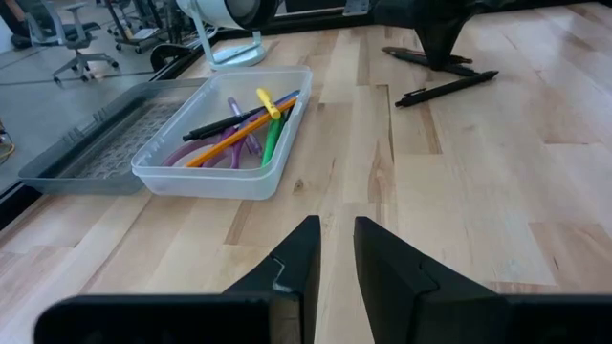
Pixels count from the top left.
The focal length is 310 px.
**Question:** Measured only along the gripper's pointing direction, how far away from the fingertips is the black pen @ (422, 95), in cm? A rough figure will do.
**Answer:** 27cm.

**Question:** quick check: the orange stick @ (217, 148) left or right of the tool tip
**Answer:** Left.

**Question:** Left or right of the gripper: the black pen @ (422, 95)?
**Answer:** Right.

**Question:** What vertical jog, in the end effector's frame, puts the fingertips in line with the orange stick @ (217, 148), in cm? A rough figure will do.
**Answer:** 2cm down.

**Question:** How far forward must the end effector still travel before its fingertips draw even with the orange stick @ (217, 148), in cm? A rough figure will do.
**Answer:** 18cm.

